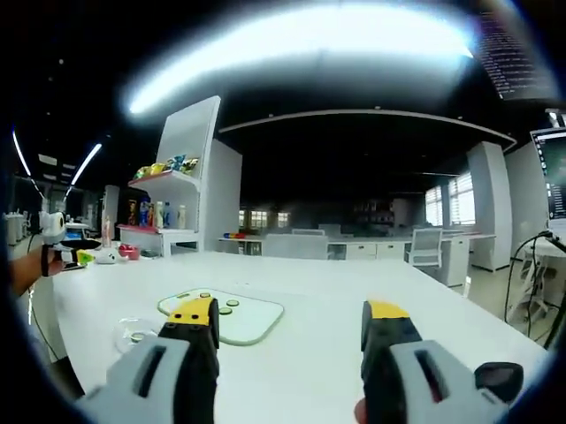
the spot at pixel column 169, row 122 range from camera ... 1.5 meters
distance camera to the spot at pixel column 225, row 223 ... 3.4 meters
sensor-to-spot at pixel column 393, row 255 distance ... 2.1 meters
camera depth of the spot at pixel column 299, row 83 ... 2.1 meters
3D distance between the spot at pixel column 225, row 223 and the spot at pixel column 390, row 281 ... 3.3 meters
the spot at pixel column 190, row 177 or the spot at pixel column 390, row 281 farther away ... the spot at pixel column 190, row 177
depth reading for the spot at pixel column 424, row 253 ... 1.9 meters
the spot at pixel column 299, row 83 / the spot at pixel column 393, row 255 distance ... 2.6 meters
